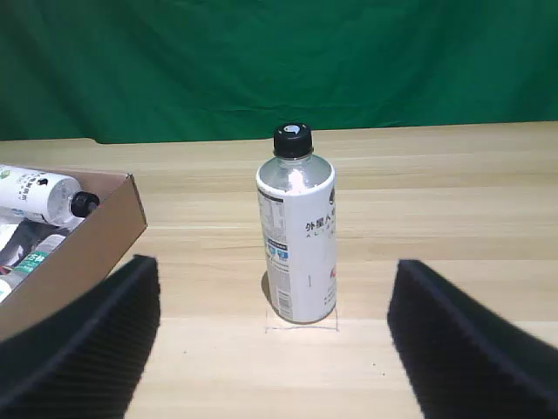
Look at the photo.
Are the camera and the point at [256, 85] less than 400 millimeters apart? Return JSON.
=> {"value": false}
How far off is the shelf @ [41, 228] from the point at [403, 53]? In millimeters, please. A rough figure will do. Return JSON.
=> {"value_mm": null}
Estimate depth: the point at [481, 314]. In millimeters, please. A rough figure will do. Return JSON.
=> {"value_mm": 89}
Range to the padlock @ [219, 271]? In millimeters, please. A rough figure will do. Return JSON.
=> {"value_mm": null}
